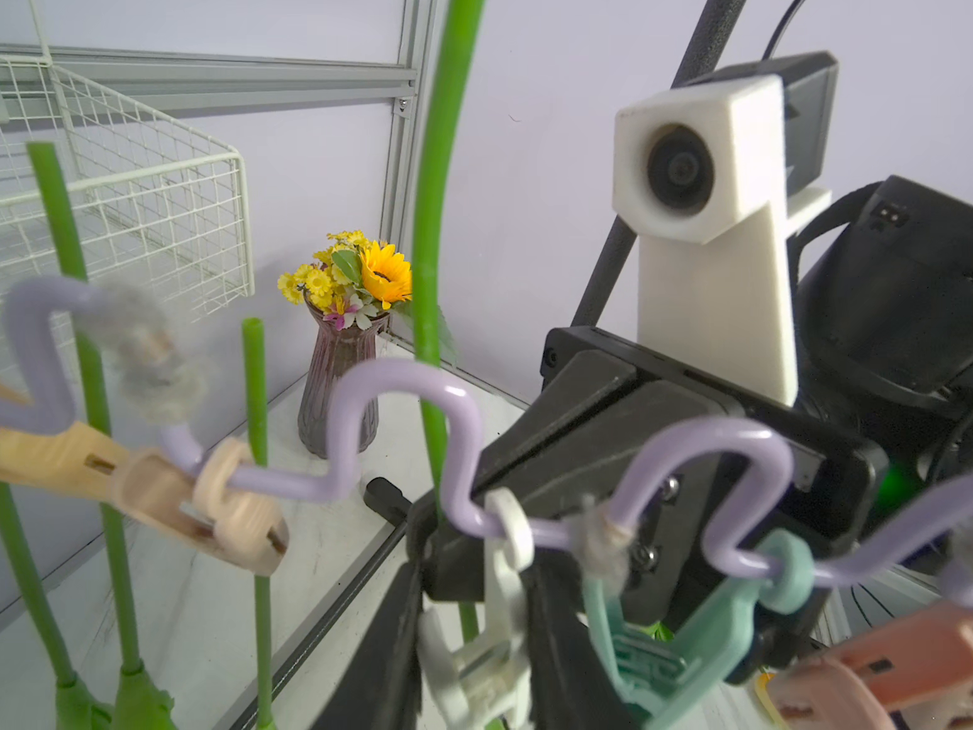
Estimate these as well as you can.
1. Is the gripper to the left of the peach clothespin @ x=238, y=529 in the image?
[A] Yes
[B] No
[B] No
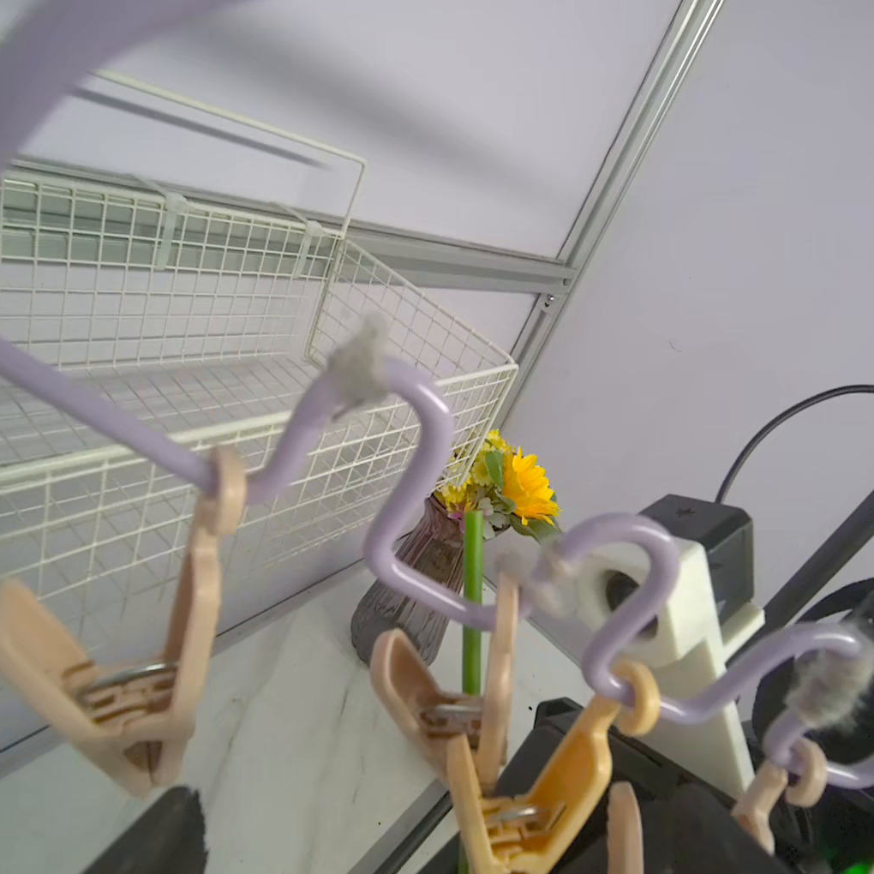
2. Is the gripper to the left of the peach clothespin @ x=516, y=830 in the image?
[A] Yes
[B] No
[A] Yes
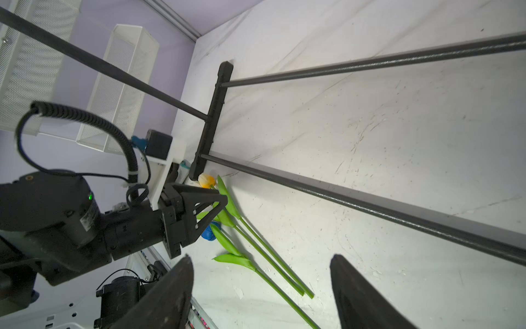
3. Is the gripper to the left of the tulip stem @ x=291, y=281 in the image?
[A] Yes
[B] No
[A] Yes
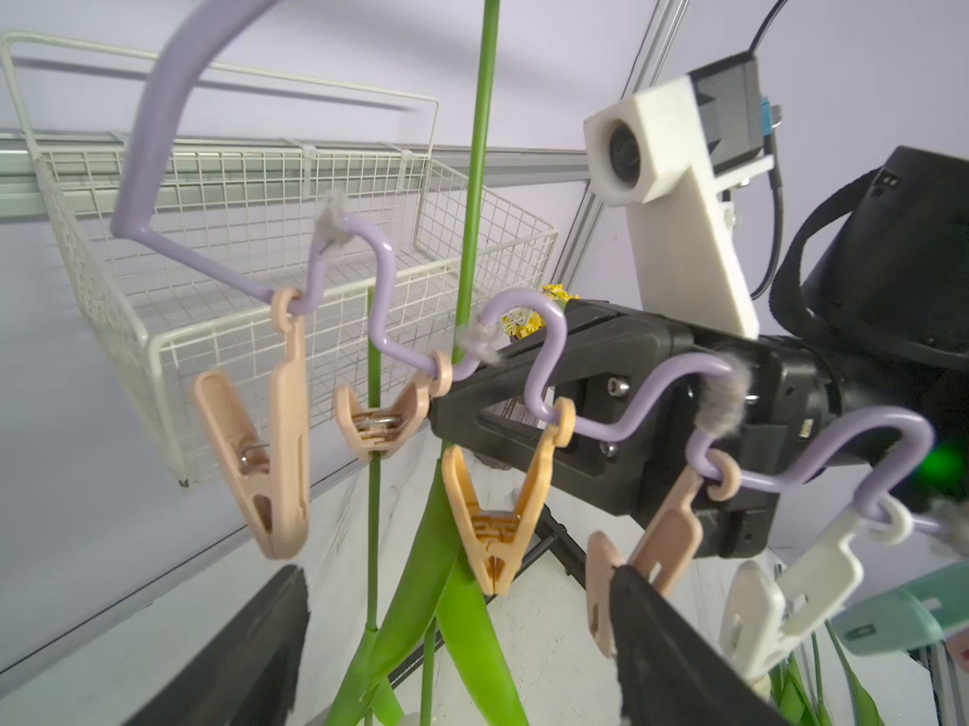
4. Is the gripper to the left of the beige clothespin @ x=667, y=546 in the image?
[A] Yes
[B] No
[A] Yes
